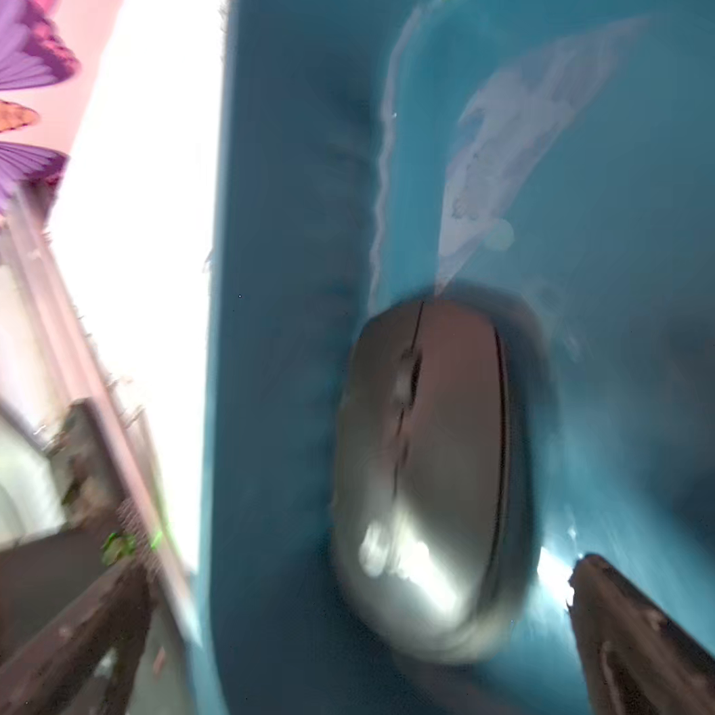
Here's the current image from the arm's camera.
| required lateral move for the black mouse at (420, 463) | Right. |
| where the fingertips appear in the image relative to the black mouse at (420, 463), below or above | Below. |
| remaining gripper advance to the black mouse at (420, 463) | 35 millimeters. |
